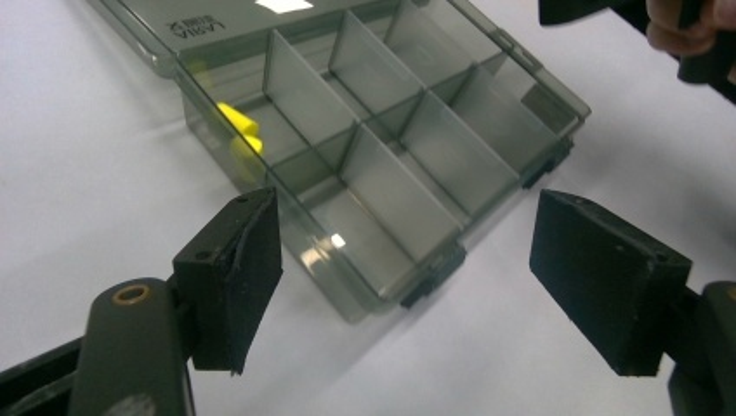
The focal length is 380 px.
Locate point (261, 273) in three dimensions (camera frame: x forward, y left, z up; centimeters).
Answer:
(8.5, 2.4, -1.5)

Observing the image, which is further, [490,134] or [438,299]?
[490,134]

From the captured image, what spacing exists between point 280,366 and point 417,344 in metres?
0.060

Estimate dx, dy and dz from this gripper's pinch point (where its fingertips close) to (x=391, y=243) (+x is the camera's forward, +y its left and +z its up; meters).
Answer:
(0.076, -0.002, -0.016)

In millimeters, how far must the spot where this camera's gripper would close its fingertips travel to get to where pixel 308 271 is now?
69

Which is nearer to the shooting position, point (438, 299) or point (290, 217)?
point (290, 217)

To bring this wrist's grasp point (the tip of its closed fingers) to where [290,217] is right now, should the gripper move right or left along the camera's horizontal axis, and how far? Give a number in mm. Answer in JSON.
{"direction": "left", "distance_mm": 38}

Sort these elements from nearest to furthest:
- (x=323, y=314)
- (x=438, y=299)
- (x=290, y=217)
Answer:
(x=290, y=217), (x=323, y=314), (x=438, y=299)

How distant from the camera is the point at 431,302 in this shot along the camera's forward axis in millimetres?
179

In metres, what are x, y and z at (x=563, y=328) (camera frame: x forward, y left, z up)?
(0.196, -0.102, -0.063)

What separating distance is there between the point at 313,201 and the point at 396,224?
1.66 inches

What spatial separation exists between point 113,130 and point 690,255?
35.7 centimetres

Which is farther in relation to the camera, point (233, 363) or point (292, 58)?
point (292, 58)

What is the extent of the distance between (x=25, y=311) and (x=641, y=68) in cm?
50.2

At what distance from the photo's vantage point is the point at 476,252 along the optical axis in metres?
0.202

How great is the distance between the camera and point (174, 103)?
189 millimetres

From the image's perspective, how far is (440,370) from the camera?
164 millimetres

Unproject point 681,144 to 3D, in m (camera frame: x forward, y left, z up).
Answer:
(0.331, -0.278, 0.056)

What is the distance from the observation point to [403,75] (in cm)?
19.9

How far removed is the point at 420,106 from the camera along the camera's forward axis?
198 mm

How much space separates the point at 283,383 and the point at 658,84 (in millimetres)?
445

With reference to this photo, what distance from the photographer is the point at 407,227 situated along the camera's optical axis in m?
0.177

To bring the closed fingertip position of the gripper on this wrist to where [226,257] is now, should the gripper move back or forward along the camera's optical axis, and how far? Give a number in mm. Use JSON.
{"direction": "back", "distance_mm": 45}

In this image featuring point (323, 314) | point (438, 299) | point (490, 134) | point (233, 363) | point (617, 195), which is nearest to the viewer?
point (233, 363)

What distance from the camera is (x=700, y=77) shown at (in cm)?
22.2

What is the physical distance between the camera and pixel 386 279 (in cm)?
17.7

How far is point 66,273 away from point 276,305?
77 millimetres
